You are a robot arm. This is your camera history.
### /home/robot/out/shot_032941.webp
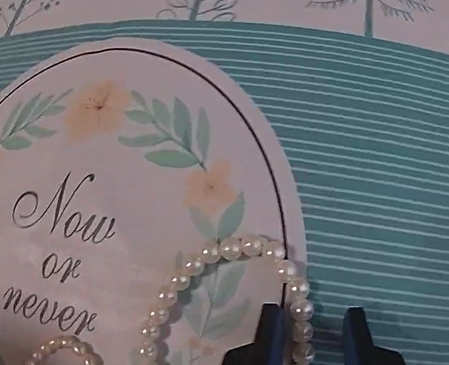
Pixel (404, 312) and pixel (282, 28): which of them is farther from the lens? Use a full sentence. Of the pair pixel (404, 312) and pixel (282, 28), the one farther out is pixel (282, 28).
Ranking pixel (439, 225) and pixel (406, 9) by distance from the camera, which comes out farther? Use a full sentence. Comparing pixel (406, 9) and pixel (439, 225), the more distant object is pixel (406, 9).
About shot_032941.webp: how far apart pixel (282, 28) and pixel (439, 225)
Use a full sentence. From pixel (282, 28) to pixel (439, 225) it is 95 millimetres.
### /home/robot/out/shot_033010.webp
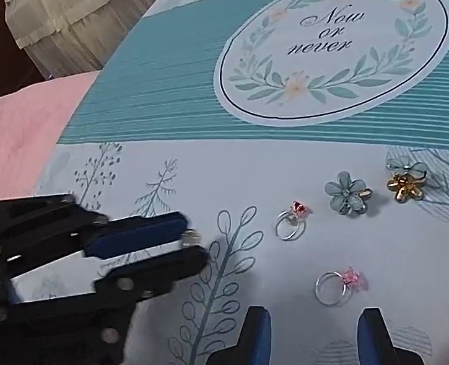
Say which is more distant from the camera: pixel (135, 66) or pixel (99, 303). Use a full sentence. Given pixel (135, 66) and pixel (99, 303), the farther one from the lens is pixel (135, 66).
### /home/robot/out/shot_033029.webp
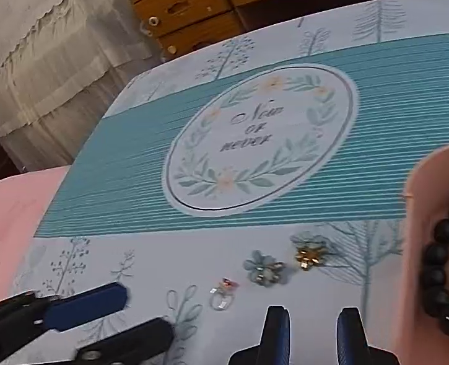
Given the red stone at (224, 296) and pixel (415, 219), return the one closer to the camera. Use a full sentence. Out of the red stone at (224, 296) and pixel (415, 219), closest to the camera is pixel (415, 219).
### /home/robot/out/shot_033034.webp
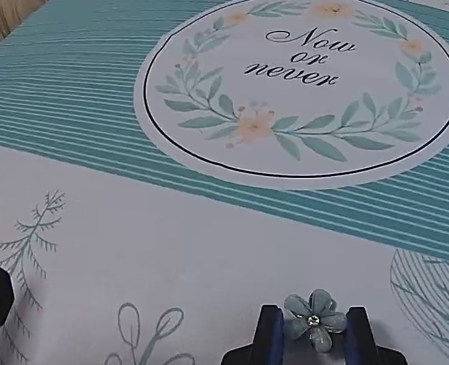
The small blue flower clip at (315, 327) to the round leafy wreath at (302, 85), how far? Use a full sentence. A straight line from the small blue flower clip at (315, 327) to the round leafy wreath at (302, 85) would be 136 millimetres long.
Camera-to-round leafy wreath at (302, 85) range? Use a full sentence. As far as I can tell, the round leafy wreath at (302, 85) is 203 millimetres from the camera.
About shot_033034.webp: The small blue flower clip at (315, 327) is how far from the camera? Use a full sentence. In camera coordinates, the small blue flower clip at (315, 327) has a depth of 115 millimetres.
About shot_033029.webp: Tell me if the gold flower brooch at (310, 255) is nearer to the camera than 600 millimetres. yes
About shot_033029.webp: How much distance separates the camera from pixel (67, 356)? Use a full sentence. Relative to the camera, pixel (67, 356) sits at a depth of 295 millimetres.
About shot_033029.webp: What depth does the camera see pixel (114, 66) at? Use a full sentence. The depth at pixel (114, 66) is 1285 millimetres.
